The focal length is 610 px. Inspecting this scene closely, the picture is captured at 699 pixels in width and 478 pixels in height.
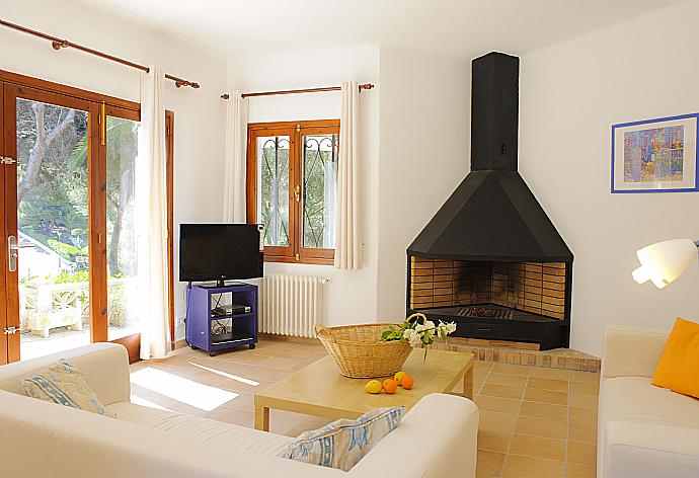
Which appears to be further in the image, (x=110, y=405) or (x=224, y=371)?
(x=224, y=371)

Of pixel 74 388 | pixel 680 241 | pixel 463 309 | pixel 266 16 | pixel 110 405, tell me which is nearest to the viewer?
pixel 680 241

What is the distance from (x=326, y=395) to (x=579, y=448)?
152cm

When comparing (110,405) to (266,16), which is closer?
(110,405)

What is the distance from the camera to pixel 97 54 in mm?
4547

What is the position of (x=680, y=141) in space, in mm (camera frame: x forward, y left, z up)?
(4410, -2388, 706)

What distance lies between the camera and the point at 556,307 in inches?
208

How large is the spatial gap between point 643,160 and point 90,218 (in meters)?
4.24

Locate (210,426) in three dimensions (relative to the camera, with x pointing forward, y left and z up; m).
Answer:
(2.54, 0.58, -0.78)

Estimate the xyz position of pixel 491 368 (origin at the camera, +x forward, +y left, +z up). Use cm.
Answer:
(503, -117, -106)

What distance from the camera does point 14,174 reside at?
4000 mm

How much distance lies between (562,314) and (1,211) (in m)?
4.35

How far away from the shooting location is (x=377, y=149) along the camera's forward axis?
5598 millimetres

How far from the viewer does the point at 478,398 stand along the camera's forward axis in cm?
426

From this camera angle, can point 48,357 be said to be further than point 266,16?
No

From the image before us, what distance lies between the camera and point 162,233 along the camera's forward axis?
16.7ft

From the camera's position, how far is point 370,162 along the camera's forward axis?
566cm

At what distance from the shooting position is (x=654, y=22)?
452 cm

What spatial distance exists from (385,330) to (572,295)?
2.47 metres

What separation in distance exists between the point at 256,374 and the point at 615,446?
3323 millimetres

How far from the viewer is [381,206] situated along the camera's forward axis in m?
5.60

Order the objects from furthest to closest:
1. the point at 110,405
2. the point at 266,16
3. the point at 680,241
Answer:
1. the point at 266,16
2. the point at 110,405
3. the point at 680,241

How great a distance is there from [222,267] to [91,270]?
1191 mm
